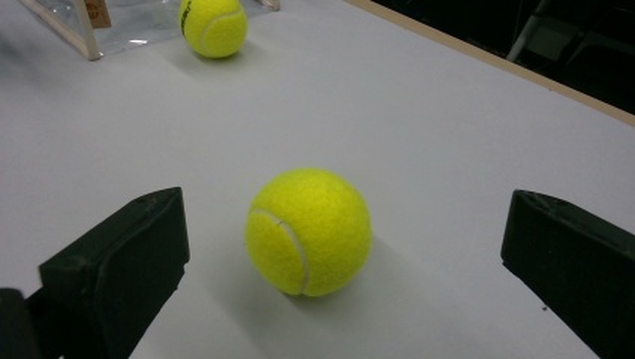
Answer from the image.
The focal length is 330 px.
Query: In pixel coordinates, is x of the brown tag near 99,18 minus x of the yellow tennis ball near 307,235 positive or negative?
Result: negative
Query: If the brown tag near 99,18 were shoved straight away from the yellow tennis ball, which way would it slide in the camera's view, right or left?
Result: left
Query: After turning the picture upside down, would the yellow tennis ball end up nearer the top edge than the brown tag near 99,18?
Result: yes
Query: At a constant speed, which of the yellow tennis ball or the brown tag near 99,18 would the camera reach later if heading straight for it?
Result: the brown tag
